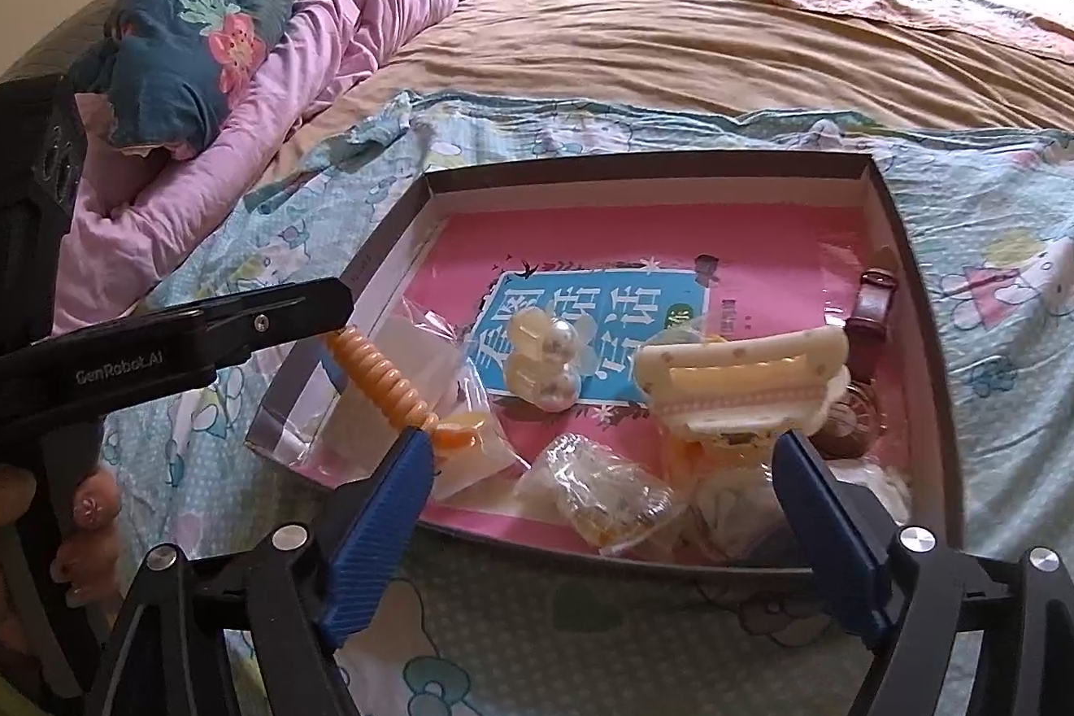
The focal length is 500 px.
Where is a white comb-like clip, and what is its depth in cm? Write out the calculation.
Pixel: (771, 385)
Opposite edges: (738, 341), (749, 435)
Size in the image = sqrt((749 - 738)^2 + (435 - 341)^2) = 95 px
Physical size: about 3.2 cm
Distance = focal length * physical size / size in the image = 500 * 3.2 / 95 = 16.8 cm
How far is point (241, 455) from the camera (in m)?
0.235
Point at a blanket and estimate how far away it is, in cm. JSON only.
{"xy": [559, 696], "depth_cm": 13.4}
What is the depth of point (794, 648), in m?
0.131
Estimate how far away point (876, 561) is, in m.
0.065
